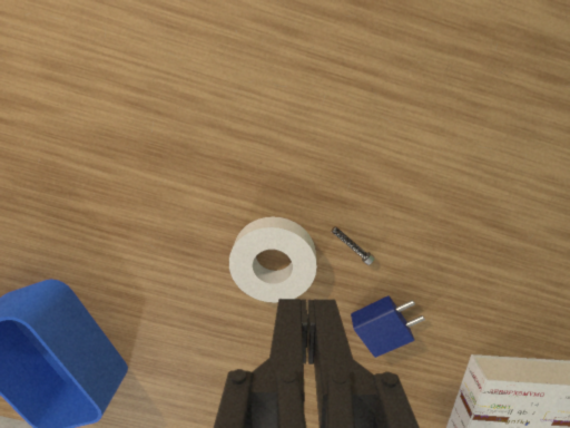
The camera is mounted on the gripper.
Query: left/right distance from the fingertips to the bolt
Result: 4.4 cm to the right
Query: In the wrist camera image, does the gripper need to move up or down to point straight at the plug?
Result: down
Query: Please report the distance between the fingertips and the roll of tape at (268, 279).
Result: ~13.2 cm
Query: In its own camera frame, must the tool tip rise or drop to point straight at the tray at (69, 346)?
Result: down
